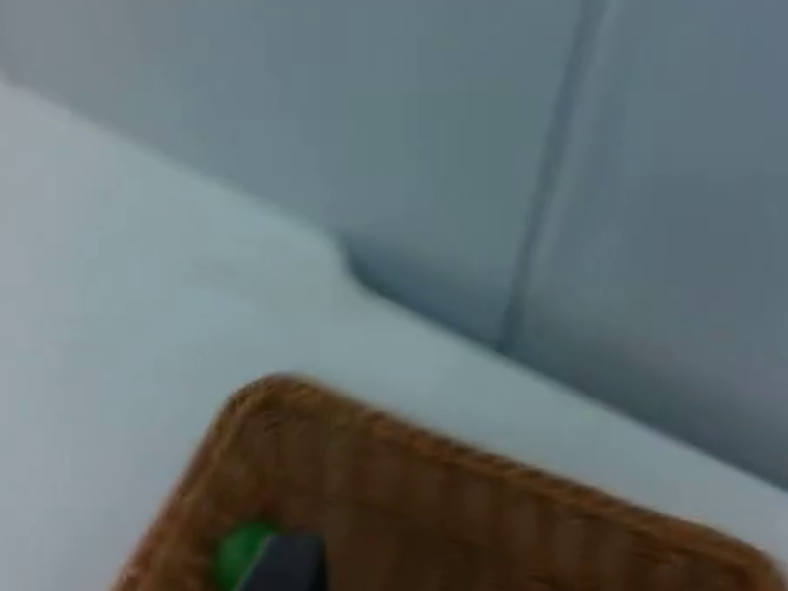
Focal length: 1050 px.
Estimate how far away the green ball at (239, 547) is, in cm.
49.0
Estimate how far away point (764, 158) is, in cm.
48.4
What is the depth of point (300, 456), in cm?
56.7
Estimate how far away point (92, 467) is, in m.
0.591
